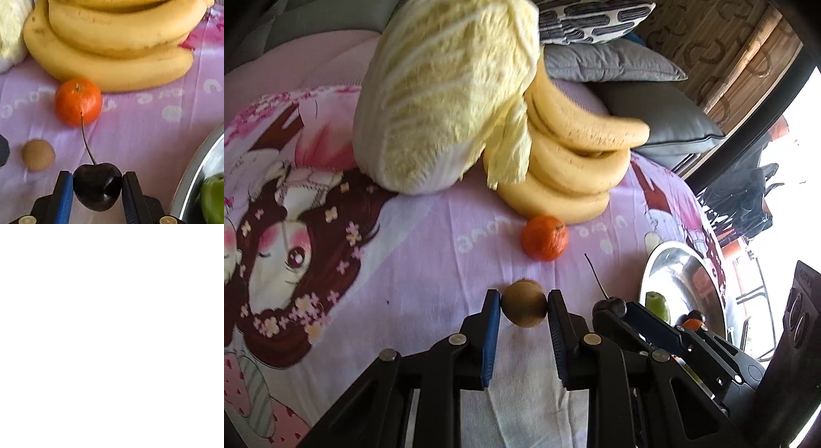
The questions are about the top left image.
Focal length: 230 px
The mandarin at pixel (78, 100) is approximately 1.5 inches in width.
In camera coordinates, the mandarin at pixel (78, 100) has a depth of 7.0 inches.
